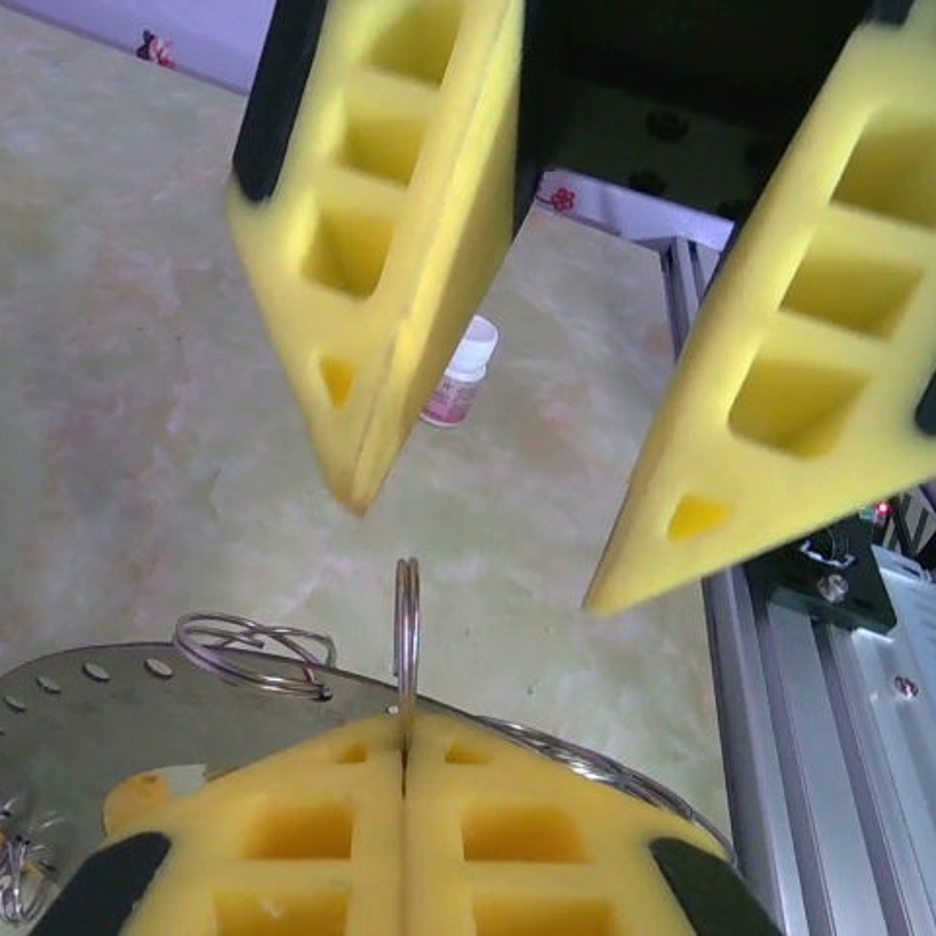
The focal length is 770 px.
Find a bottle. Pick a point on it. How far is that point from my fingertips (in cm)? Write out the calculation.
Where the fingertips would meet: pixel (404, 707), depth ≈ 9.5 cm
Bottle: pixel (449, 404), depth ≈ 37.1 cm
Forward = object depth - fingertip depth = 37.1 - 9.5 = 27.6 cm
Right of the fingertips ≈ 2.5 cm
Down from the fingertips ≈ -6.0 cm
Straight-line distance = √(forward² + right² + down²) = √(27.6² + 2.5² + (-6.0)²) = 28.4 cm
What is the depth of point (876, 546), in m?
0.413
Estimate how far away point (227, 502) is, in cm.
30.5
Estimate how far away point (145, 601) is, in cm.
26.3
